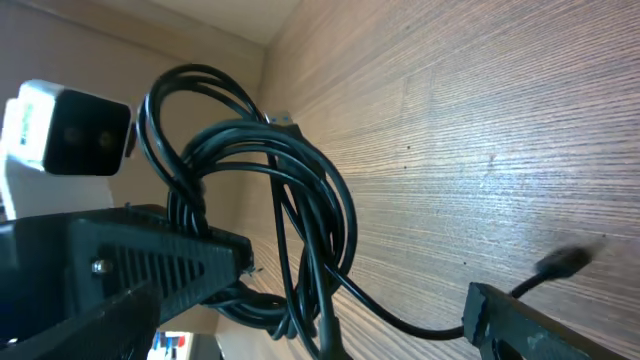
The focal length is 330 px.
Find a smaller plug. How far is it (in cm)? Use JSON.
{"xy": [563, 262], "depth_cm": 17.4}
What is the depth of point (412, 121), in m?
0.30
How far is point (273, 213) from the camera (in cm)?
60.2
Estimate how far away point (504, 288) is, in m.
0.20
